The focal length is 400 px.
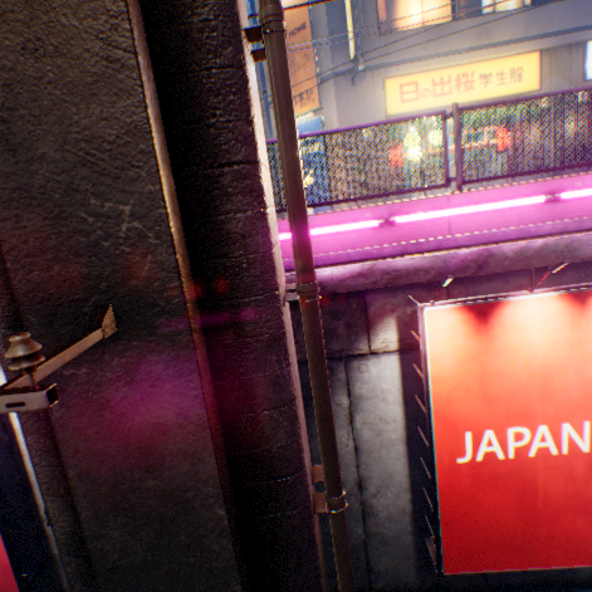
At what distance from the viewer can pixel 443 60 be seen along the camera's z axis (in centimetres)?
1534

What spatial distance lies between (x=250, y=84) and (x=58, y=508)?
16.3 feet

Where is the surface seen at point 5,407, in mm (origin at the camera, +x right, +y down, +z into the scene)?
(-1363, 525, 1793)

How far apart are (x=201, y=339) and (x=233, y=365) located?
1.36ft

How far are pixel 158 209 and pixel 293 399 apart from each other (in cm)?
231

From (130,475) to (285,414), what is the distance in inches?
64.3

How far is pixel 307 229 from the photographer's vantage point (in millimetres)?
4067

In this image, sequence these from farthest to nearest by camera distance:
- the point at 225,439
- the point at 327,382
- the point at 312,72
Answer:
the point at 312,72 → the point at 327,382 → the point at 225,439

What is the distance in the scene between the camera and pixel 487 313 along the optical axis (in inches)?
218

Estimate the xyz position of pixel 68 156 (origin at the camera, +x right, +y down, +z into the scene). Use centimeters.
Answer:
(-186, -114, 316)

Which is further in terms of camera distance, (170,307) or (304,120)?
(304,120)

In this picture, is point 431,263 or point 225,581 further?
point 431,263

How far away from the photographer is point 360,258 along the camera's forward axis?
5906 millimetres

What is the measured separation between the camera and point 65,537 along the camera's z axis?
4479 mm

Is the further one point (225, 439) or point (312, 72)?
point (312, 72)

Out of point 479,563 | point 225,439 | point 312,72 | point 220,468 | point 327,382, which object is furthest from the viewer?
point 312,72

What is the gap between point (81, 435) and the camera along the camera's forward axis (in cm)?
372

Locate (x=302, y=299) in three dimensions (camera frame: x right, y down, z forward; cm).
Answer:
(5, 4, 422)

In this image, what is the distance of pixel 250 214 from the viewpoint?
3687 millimetres

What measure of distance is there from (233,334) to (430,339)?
3.00m

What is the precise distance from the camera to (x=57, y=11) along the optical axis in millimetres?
2928

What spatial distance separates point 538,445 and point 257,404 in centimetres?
440

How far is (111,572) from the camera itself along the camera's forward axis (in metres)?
4.07
